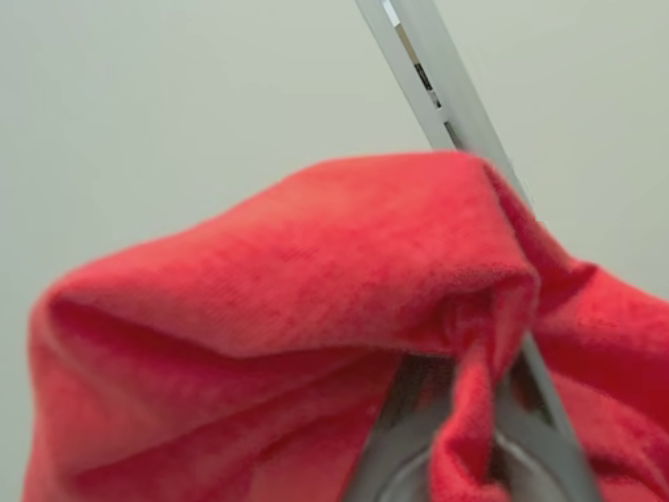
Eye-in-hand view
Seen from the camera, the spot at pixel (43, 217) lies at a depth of four hundred seventy-two millimetres.
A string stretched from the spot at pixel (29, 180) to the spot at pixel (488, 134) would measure four hundred thirty millimetres.
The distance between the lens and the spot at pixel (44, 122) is four hundred eighty millimetres.
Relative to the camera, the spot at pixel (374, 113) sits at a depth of six hundred eleven millimetres.
